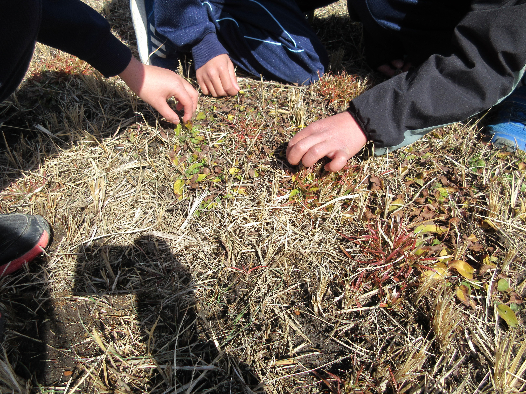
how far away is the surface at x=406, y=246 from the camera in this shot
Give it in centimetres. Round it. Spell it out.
thirty-seven centimetres
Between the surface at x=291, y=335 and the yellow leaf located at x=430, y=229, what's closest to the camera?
the surface at x=291, y=335
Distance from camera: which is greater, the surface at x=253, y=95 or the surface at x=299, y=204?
the surface at x=253, y=95
